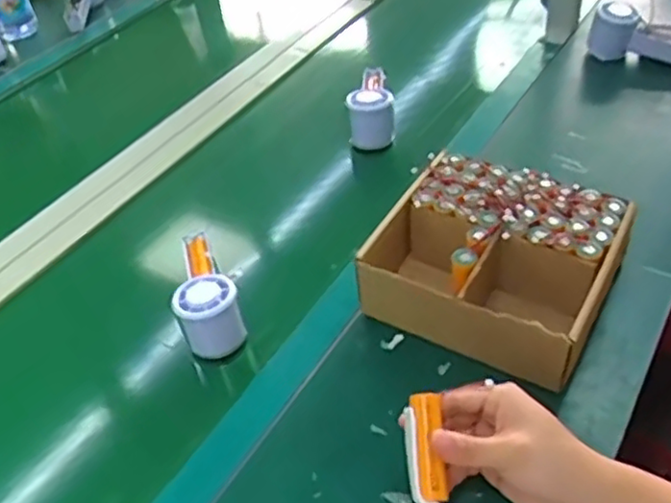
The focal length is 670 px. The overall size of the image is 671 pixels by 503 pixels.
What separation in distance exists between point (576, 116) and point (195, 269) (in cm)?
59.0

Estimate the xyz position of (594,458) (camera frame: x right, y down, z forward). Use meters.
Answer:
(0.175, 0.140, 0.454)

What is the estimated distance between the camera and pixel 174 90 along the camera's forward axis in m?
1.597

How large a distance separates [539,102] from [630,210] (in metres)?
0.417

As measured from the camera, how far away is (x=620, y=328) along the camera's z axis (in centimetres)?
60.0

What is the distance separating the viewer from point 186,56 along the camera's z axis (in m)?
1.536

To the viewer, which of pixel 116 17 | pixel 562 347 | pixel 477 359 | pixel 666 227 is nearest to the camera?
pixel 562 347

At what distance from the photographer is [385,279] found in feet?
1.889

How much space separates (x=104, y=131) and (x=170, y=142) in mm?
802

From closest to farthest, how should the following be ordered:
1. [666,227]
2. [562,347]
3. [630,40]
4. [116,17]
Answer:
[562,347]
[630,40]
[666,227]
[116,17]

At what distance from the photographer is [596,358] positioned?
56.7 centimetres

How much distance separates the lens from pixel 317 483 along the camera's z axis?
51.7cm

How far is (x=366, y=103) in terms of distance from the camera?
0.809m

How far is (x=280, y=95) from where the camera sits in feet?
2.882

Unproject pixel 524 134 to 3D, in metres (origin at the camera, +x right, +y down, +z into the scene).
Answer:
(0.266, -0.165, 0.948)

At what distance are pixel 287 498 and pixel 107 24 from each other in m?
1.134

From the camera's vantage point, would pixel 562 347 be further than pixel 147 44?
No

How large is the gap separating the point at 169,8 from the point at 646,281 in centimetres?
119.2

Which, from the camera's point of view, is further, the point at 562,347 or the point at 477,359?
the point at 477,359

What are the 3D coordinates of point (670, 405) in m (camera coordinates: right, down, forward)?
(0.556, 0.256, 1.116)

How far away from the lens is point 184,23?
1.481 metres

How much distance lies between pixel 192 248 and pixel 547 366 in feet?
1.217

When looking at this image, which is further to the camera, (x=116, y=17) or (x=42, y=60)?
(x=116, y=17)
